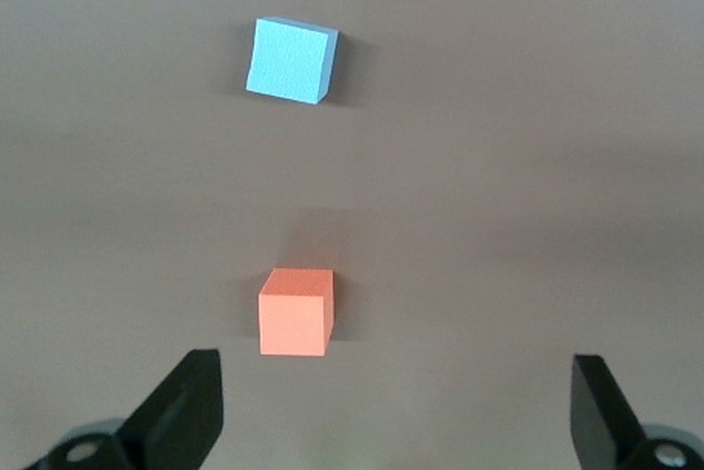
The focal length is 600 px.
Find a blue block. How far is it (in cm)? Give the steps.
Pixel: (291, 51)
Edge pixels: (283, 98), (298, 22)
Apparent span = √((298 - 283)² + (98 - 22)²) = 77 px
True span ≈ 6.4 cm
Distance from the camera = focal length × true span / apparent span = 600 × 6.4 / 77 = 49.9 cm
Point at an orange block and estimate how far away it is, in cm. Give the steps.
Pixel: (295, 295)
Edge pixels: (296, 268), (296, 355)
Apparent span = 355 - 268 = 87 px
True span ≈ 8.3 cm
Distance from the camera = focal length × true span / apparent span = 600 × 8.3 / 87 = 57.2 cm
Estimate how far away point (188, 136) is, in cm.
57.1
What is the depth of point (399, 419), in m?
0.660
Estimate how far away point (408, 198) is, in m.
0.594
